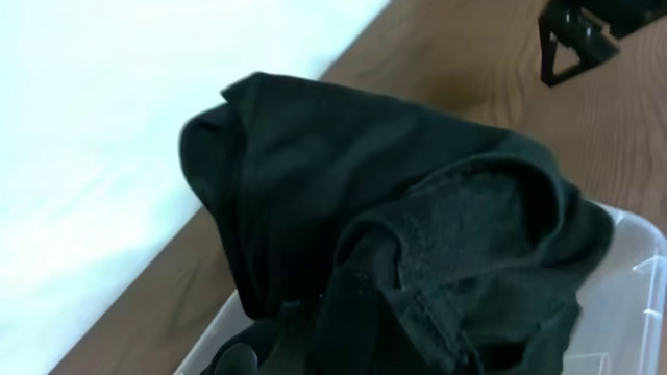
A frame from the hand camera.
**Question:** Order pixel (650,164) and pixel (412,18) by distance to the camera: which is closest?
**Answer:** pixel (650,164)

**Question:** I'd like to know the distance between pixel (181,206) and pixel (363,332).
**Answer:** 47.4 cm

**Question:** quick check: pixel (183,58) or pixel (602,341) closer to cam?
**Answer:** pixel (602,341)

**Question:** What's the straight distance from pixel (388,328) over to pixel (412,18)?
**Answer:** 77.3 cm

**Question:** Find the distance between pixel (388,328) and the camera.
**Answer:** 6.9 cm

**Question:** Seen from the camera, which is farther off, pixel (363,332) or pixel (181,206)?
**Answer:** pixel (181,206)

